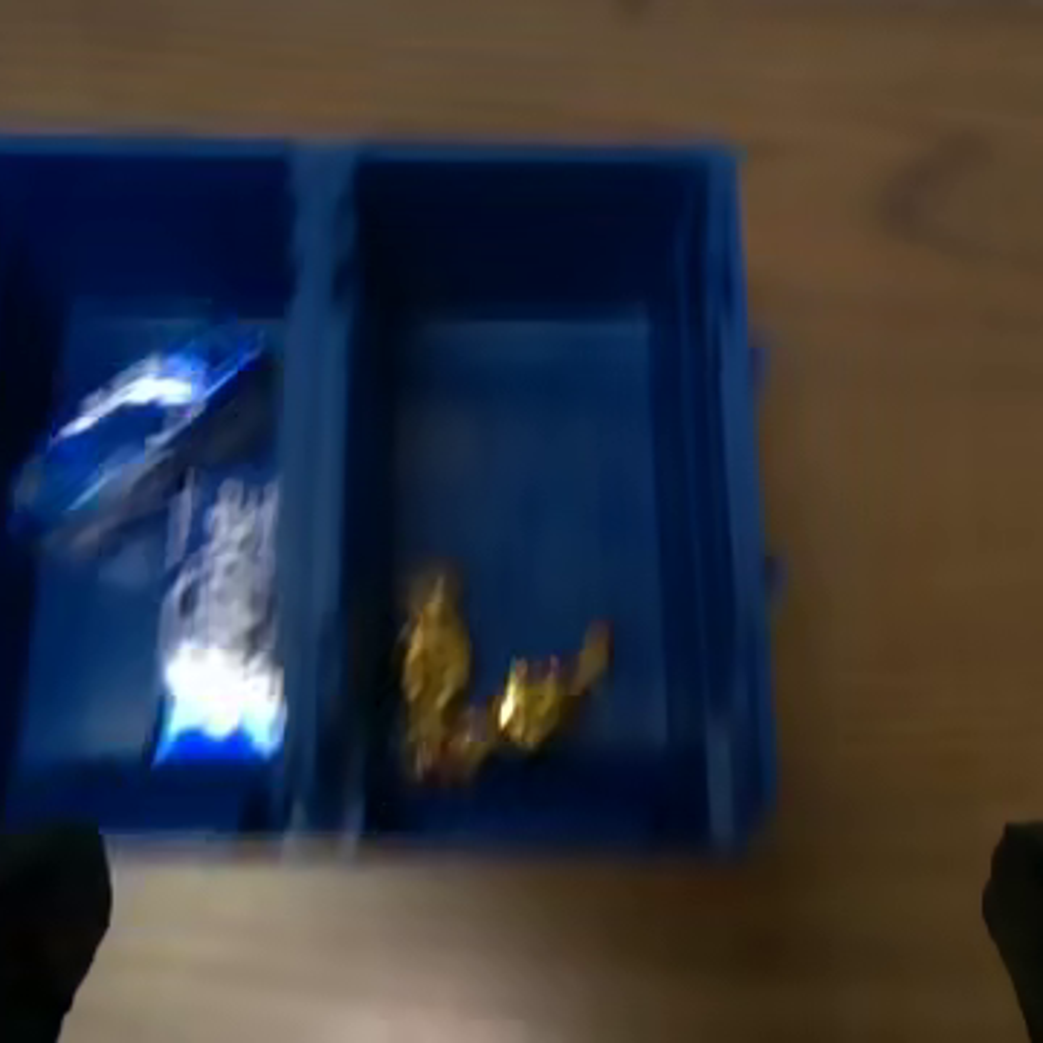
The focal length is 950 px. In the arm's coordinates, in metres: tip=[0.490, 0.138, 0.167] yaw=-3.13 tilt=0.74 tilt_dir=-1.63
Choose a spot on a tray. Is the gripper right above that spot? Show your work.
Tray: pixel (549, 436)
Spot straight below the gripper: (522, 785)
Offset right in the image ≈ 0.005 m
Offset up in the image ≈ 0.101 m
Image right, in the arm's axes = (cos(yaw), sin(yaw)) = (cos(-3.13), sin(-3.13)) = (-1.000, -0.012)
Image up, in the arm's axes = (-sin(yaw), cos(yaw)) = (0.012, -1.000)
Move = offset right · image right + offset up · image up = 0.005 · (-1.000, -0.012) + 0.101 · (0.012, -1.000) = (-0.004, -0.101) m
Goal = tip + move = (0.490, 0.138) + (-0.004, -0.101) = (0.486, 0.037) m
Length of the move = √((-0.004)² + (-0.101)²) = 0.101 m
Lined up (within 0.02 m)? 0.101 ≥ 0.02, so no
